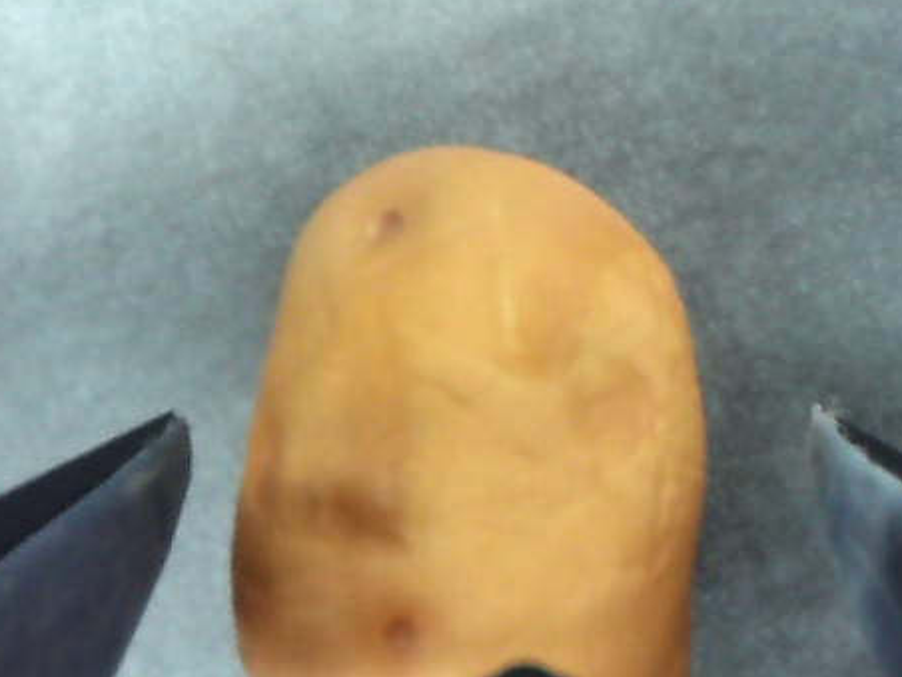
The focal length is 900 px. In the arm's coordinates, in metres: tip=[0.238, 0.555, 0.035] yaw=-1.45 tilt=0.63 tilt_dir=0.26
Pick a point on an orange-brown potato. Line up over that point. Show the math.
Orange-brown potato: at (481, 444)
Where the gripper would land: (514, 434)
Gap right in the picture ≈ 0.000 m
Gap up in the picture ≈ -0.004 m
Picture right, in the arm's axes = (cos(yaw), sin(yaw)) = (cos(-1.45), sin(-1.45)) = (0.121, -0.993)
Picture up, in the arm's axes = (-sin(yaw), cos(yaw)) = (0.993, 0.121)
Move = gap right × picture right + gap up × picture up = 0.000 × (0.121, -0.993) + (-0.004) × (0.993, 0.121) = (-0.004, 0.000) m
New position = tip + move = (0.238, 0.555) + (-0.004, 0.000) = (0.234, 0.555) m
Distance to move = √((-0.004)² + 0.000²) = 0.004 m
Already lined up (within 0.02 m)? 0.004 < 0.02, so yes
